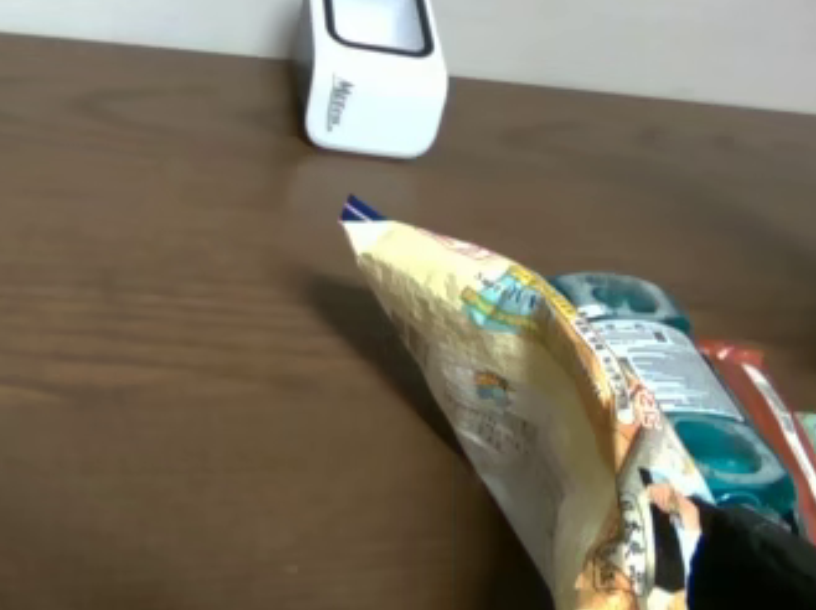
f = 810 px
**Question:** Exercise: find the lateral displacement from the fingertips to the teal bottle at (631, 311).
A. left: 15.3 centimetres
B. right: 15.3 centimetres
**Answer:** B

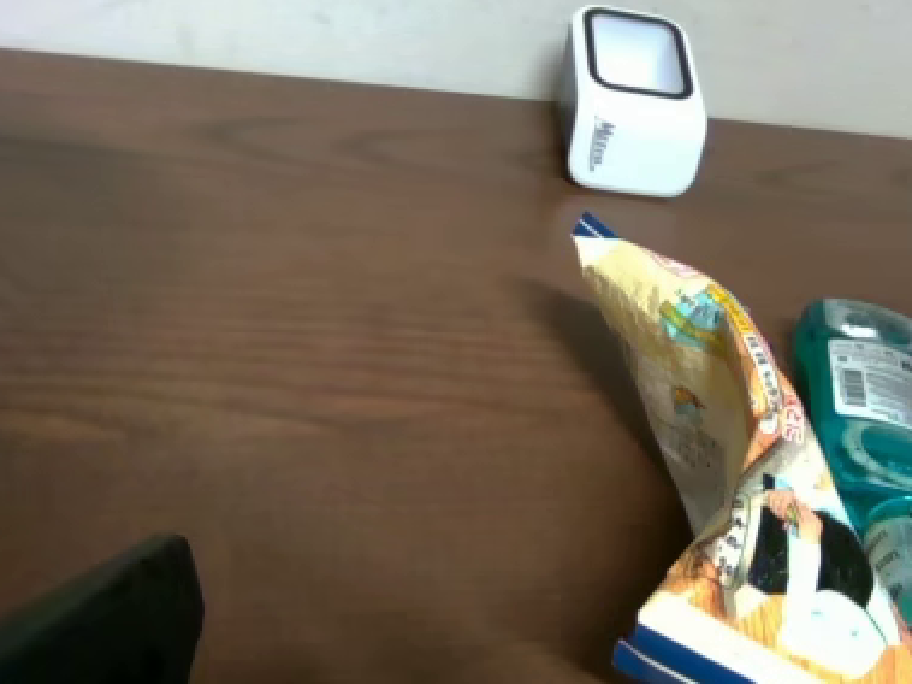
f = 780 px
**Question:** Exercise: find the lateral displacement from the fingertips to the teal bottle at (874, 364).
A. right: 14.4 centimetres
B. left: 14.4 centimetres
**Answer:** A

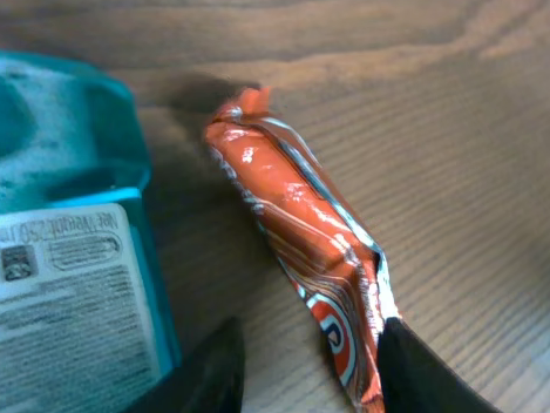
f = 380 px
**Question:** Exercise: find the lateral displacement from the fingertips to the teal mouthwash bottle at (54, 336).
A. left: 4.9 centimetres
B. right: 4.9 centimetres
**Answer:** A

